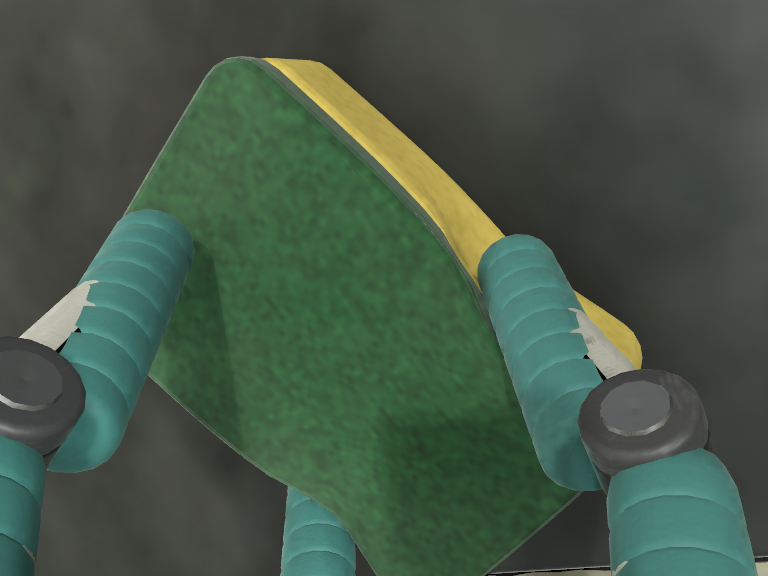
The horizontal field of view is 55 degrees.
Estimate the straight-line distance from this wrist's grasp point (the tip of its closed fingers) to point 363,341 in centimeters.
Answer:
0.8

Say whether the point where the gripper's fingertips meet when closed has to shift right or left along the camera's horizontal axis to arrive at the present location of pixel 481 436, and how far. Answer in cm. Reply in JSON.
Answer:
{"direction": "right", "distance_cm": 2.6}

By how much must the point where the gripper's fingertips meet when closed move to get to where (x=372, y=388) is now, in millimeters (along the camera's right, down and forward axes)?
(7, 3, 2)

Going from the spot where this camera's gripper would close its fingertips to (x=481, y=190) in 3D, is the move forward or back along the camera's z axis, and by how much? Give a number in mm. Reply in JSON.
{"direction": "forward", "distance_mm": 20}

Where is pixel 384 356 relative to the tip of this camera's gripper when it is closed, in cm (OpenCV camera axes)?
(0.9, -0.3, 0.0)

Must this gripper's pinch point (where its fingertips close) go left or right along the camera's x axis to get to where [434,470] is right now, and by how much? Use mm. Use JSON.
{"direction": "right", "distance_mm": 18}

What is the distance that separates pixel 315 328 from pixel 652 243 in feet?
0.217

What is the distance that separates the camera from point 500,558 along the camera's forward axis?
132 millimetres

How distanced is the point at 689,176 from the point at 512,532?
0.072 metres

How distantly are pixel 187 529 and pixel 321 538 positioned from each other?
3.12 inches

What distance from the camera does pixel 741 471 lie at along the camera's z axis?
0.146 meters

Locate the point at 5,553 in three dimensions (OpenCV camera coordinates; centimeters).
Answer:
(-3.3, 2.3, 6.5)

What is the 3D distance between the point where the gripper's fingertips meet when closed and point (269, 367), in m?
0.015

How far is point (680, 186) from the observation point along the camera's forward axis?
13.6 centimetres

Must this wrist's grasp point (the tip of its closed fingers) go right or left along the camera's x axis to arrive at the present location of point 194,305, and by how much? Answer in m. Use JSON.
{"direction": "left", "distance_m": 0.027}

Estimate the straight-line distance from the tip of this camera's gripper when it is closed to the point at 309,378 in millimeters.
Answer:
8

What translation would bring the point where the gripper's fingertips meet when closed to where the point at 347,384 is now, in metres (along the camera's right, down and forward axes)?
(0.003, 0.003, 0.004)

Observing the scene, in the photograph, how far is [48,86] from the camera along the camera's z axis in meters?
0.177

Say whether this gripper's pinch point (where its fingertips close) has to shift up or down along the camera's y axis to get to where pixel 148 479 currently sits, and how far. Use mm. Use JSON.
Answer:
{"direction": "down", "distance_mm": 37}

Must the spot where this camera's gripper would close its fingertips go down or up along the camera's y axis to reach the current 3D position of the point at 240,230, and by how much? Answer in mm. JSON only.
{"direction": "up", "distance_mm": 25}
